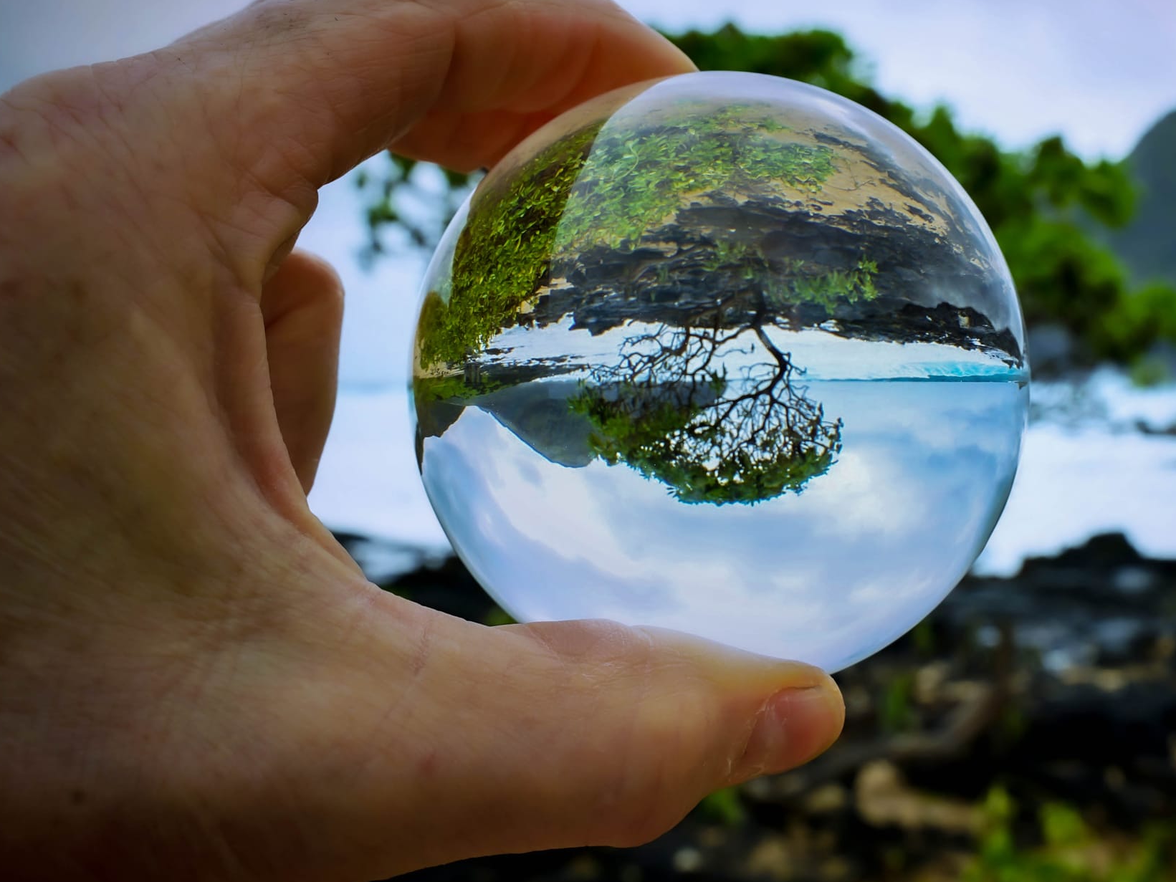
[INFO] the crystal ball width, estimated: 8.0 centimetres
